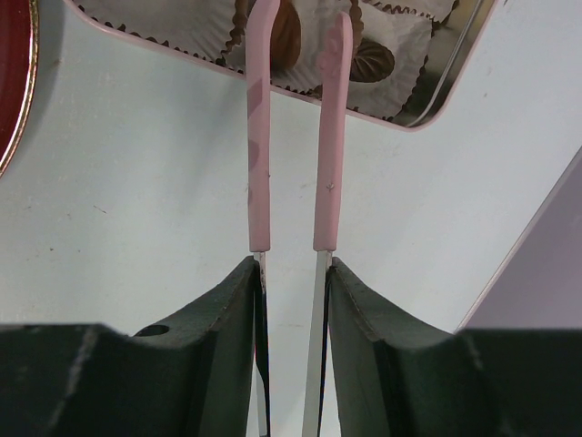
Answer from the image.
Report the depth value at pixel (x=160, y=289). Answer in a sentence.
Its depth is about 24.9 centimetres.
Report the depth value at pixel (x=537, y=243). Answer in a sentence.
Its depth is about 39.6 centimetres.
Report the depth value at pixel (x=539, y=157). Answer in a sentence.
Its depth is about 32.3 centimetres.
Report the depth value at pixel (x=172, y=52). Answer in a sentence.
Its depth is about 14.5 centimetres.
Report the depth value at pixel (x=192, y=31). Answer in a sentence.
Its depth is about 17.0 centimetres.
Report the depth value at pixel (x=245, y=113). Answer in a sentence.
Its depth is about 21.2 centimetres.
